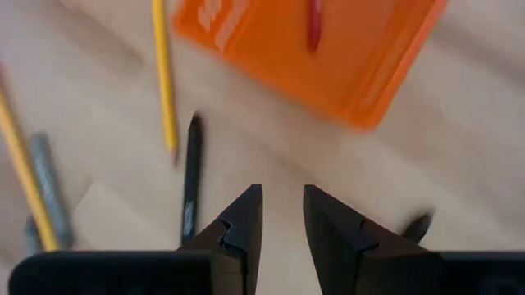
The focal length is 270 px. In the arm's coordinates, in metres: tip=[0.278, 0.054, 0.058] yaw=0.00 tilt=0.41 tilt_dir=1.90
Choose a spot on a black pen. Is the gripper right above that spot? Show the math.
Black pen: at (194, 152)
Spot straight below the gripper: (291, 179)
Gap right in the image ≈ -0.067 m
Gap up in the image ≈ 0.018 m
Image right, in the arm's axes = (cos(yaw), sin(yaw)) = (cos(0.00), sin(0.00)) = (1.000, 0.000)
Image up, in the arm's axes = (-sin(yaw), cos(yaw)) = (0.000, 1.000)
Move = gap right × image right + gap up × image up = -0.067 × (1.000, 0.000) + 0.018 × (0.000, 1.000) = (-0.067, 0.018) m
Target = tip + move = (0.278, 0.054) + (-0.067, 0.018) = (0.211, 0.072) m
Length of the move = √((-0.067)² + 0.018²) = 0.069 m
Lined up (within 0.02 m)? 0.069 ≥ 0.02, so no
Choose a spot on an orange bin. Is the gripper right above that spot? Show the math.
Orange bin: at (343, 79)
Spot straight below the gripper: (291, 179)
Gap right in the image ≈ 0.034 m
Gap up in the image ≈ 0.068 m
Image right, in the arm's axes = (cos(yaw), sin(yaw)) = (cos(0.00), sin(0.00)) = (1.000, 0.000)
Image up, in the arm's axes = (-sin(yaw), cos(yaw)) = (0.000, 1.000)
Move = gap right × image right + gap up × image up = 0.034 × (1.000, 0.000) + 0.068 × (0.000, 1.000) = (0.034, 0.068) m
Target = tip + move = (0.278, 0.054) + (0.034, 0.068) = (0.312, 0.122) m
Length of the move = √(0.034² + 0.068²) = 0.076 m
Lined up (within 0.02 m)? 0.076 ≥ 0.02, so no
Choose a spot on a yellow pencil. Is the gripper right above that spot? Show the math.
Yellow pencil: at (172, 138)
Spot straight below the gripper: (291, 179)
Gap right in the image ≈ -0.083 m
Gap up in the image ≈ 0.028 m
Image right, in the arm's axes = (cos(yaw), sin(yaw)) = (cos(0.00), sin(0.00)) = (1.000, 0.000)
Image up, in the arm's axes = (-sin(yaw), cos(yaw)) = (0.000, 1.000)
Move = gap right × image right + gap up × image up = -0.083 × (1.000, 0.000) + 0.028 × (0.000, 1.000) = (-0.083, 0.028) m
Target = tip + move = (0.278, 0.054) + (-0.083, 0.028) = (0.195, 0.082) m
Length of the move = √((-0.083)² + 0.028²) = 0.088 m
Lined up (within 0.02 m)? 0.088 ≥ 0.02, so no
